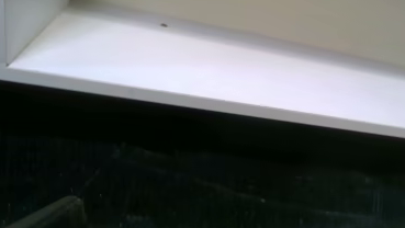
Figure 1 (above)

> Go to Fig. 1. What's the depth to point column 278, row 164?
15.0 inches
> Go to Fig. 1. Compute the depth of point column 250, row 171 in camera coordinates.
14.3 inches
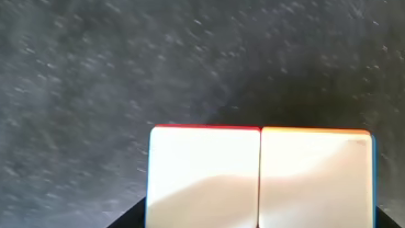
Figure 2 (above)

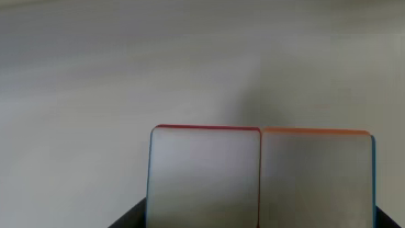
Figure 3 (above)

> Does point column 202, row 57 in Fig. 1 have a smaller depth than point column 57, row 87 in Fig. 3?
no
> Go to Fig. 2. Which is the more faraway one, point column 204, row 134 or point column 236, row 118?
point column 236, row 118
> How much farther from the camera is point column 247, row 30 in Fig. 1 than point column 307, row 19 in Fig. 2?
15.2 inches
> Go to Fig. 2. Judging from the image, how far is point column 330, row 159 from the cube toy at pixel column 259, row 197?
0.7 inches
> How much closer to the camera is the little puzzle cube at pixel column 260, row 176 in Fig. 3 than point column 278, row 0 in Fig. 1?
15.8 inches
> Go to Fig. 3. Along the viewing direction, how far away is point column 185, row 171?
3.4 inches
